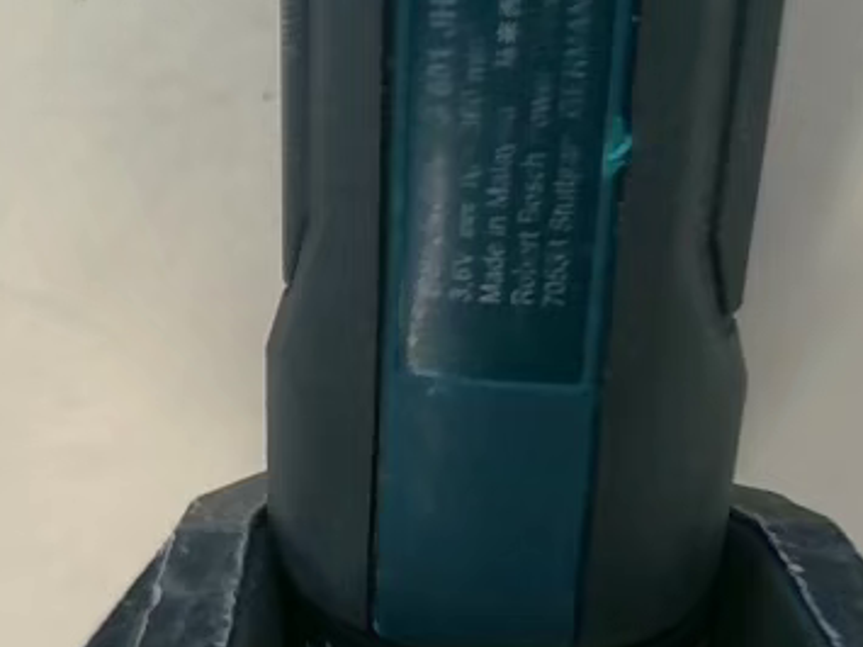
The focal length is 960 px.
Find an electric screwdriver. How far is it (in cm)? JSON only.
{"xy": [533, 1], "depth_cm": 5.8}
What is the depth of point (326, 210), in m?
0.06
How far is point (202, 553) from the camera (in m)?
0.07
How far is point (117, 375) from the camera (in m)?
0.10
